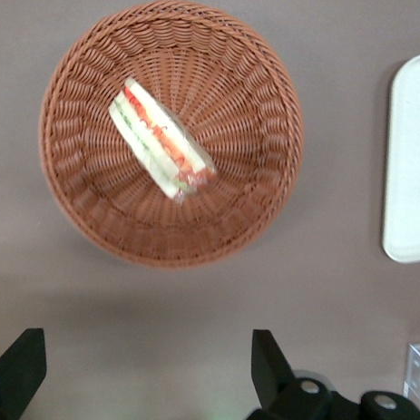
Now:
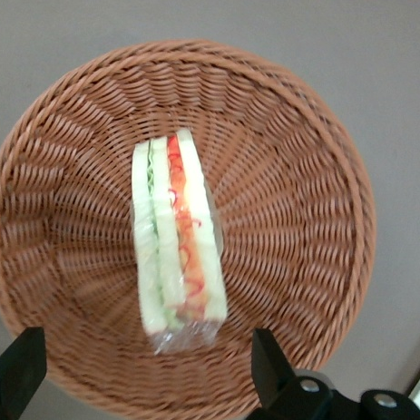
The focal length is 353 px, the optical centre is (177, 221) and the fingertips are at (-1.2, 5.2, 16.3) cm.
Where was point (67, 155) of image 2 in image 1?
[76, 141]
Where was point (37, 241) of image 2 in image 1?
[95, 200]
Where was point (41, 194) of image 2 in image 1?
[79, 173]
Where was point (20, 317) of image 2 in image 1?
[115, 244]
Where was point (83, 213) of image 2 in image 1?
[109, 168]
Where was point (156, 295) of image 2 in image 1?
[164, 177]
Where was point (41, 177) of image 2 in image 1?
[72, 163]
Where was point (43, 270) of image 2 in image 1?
[110, 215]
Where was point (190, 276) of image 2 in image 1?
[176, 157]
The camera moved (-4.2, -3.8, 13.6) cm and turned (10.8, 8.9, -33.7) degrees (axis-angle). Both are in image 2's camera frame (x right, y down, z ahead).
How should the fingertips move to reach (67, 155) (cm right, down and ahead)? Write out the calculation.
Same point in image 1: (76, 141)
Lens distortion: small, but the point shifts too little to triangulate reliably
Depth by eye ~ 28.7 cm
Right of the camera = (x - centre x) * depth / focal length = (67 - 177) * 28.7 / 353 = -8.9 cm
Down from the camera = (y - centre y) * depth / focal length = (155 - 221) * 28.7 / 353 = -5.4 cm
Offset = (right, down, depth) - fingertips = (-8.9, -5.4, 28.7) - (-1.2, 5.2, 16.3) = (-7.7, -10.6, 12.4) cm
Would closing now pinch that exact spot? no
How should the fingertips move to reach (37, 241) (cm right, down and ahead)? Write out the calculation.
Same point in image 1: (95, 200)
Lens distortion: small
Without the rotation = (95, 200) rotated by (-10.8, -8.9, 33.7) degrees = (46, 204)
Parallax in y = 204 - 241 = -37 px
Pixels from centre = 204 - 221 = -17 px
Depth = (focal length * move down - pixels from centre * move ahead) / parallax = (353 * (-3.8) - (-17) * 13.6) / (-37) = (-1341.4 - (-231.2)) / (-37) = -1110.2 / (-37) = 30.0 cm
Right of the camera = (x - centre x) * depth / focal length = (37 - 177) * 30.0 / 353 = -11.9 cm
Down from the camera = (y - centre y) * depth / focal length = (241 - 221) * 30.0 / 353 = 1.7 cm
Offset = (right, down, depth) - fingertips = (-11.9, 1.7, 30.0) - (-1.2, 5.2, 16.3) = (-10.7, -3.5, 13.7) cm
Would closing now pinch that exact spot? no
